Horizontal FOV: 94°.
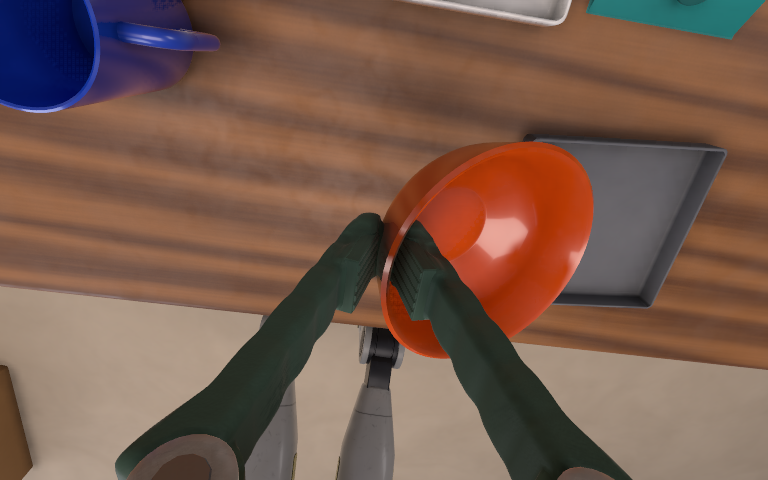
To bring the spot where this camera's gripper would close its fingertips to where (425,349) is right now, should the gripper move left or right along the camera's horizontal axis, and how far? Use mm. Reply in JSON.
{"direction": "right", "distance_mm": 21}

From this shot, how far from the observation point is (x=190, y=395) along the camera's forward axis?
1.566m

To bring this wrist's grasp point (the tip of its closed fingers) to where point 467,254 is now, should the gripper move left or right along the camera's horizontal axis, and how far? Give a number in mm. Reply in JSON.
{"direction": "right", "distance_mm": 51}

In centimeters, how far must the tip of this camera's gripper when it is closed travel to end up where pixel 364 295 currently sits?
25.6

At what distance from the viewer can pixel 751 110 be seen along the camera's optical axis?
1.086ft

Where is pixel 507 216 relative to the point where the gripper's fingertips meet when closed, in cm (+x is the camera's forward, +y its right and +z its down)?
(3.8, 7.3, -1.6)

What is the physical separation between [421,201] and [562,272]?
0.113 metres

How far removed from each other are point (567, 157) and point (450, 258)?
0.089m

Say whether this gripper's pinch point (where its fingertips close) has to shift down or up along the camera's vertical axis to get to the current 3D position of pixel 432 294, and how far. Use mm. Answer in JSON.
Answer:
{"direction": "down", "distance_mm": 19}

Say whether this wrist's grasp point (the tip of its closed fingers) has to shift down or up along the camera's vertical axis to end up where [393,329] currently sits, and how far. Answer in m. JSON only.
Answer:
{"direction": "down", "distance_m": 0.040}

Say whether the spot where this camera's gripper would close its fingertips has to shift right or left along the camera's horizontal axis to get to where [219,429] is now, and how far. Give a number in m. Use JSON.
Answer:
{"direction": "left", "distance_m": 0.034}

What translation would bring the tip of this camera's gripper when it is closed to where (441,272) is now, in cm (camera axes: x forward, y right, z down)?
(-3.9, 2.1, 1.0)

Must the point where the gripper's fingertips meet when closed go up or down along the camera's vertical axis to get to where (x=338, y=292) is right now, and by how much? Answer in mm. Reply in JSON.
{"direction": "down", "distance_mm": 18}

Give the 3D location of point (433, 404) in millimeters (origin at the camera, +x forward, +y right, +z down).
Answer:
(1605, 221, 735)

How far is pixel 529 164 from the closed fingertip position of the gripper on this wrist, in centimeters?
8.3

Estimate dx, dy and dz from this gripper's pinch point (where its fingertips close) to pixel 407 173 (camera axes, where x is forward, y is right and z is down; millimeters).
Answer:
(179, 23, -68)

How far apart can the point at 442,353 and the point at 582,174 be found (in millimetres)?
112

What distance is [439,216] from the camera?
20.3 cm

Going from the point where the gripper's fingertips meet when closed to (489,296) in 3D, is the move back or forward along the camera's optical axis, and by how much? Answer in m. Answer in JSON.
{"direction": "forward", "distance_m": 0.046}

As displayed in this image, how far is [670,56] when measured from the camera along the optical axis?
31.0 cm
